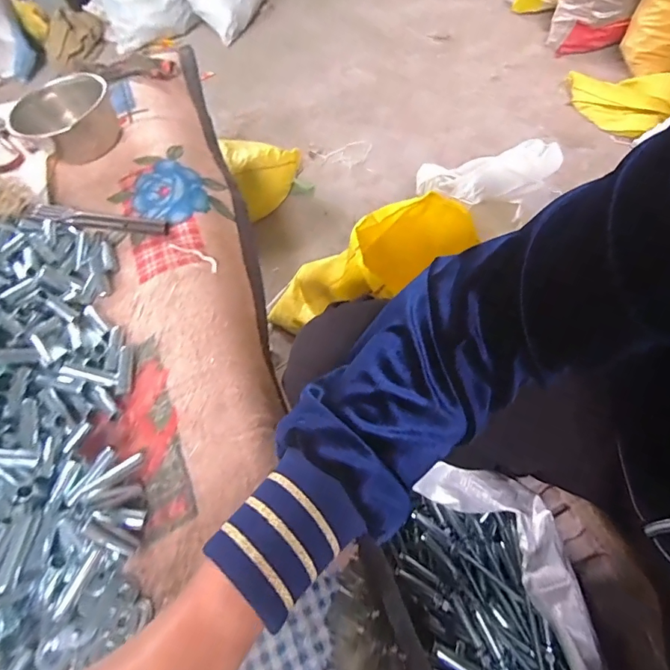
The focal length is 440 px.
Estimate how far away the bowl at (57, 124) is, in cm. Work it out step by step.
Edges: (7, 126), (121, 127)
Real size: about 15.1 cm
Apparent size = sqrt((121 - 7)^2 + (127 - 126)^2) = 114 px
Depth = focal length * real size / apparent size = 440 * 15.1 / 114 = 58.3 cm
